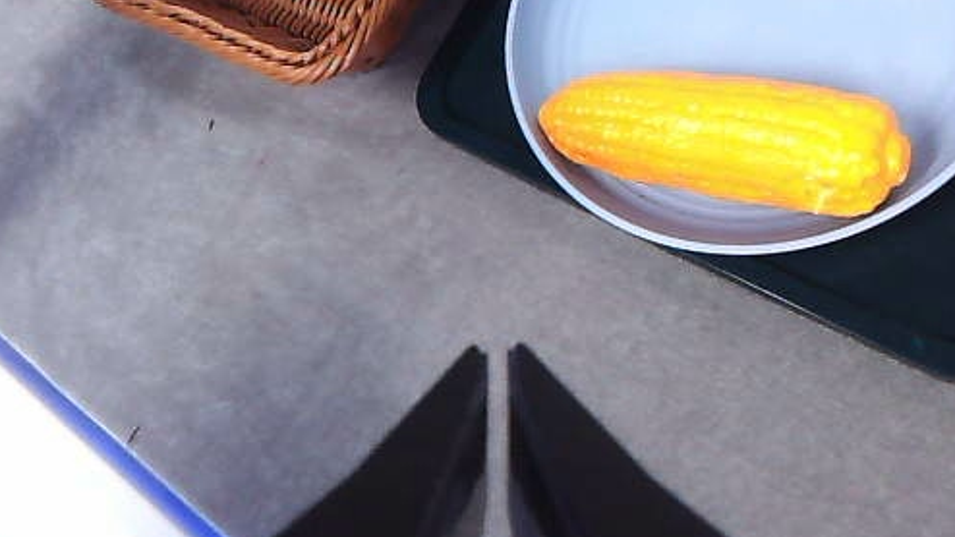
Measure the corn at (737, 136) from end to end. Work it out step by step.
True span ≈ 13.2 cm
Endpoints: (545, 106), (909, 164)
Span in pixels = √((909 - 545)² + (164 - 106)²) = 369 px
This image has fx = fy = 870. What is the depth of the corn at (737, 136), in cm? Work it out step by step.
Depth = focal length × true span / span in pixels = 870 × 13.2 / 369 = 31.1 cm
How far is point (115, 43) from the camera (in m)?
0.51
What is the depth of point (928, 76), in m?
0.32
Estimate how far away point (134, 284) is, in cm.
44.2
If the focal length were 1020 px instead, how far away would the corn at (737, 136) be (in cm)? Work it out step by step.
Depth = focal length × true span / span in pixels = 1020 × 13.2 / 369 = 36.5 cm
